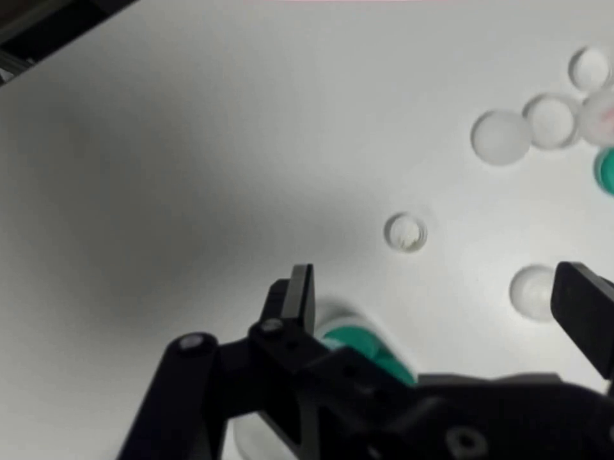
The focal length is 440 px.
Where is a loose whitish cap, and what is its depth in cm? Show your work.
Position in the image: (500, 137)
Edges: (471, 144), (531, 129)
Size in pixels = √((531 - 471)² + (144 - 129)²) = 62 px
True size ≈ 4.5 cm
Distance = focal length · true size / size in pixels = 440 · 4.5 / 62 = 31.9 cm
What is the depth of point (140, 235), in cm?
32.6
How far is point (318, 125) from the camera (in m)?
0.32
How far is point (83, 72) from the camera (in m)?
0.33
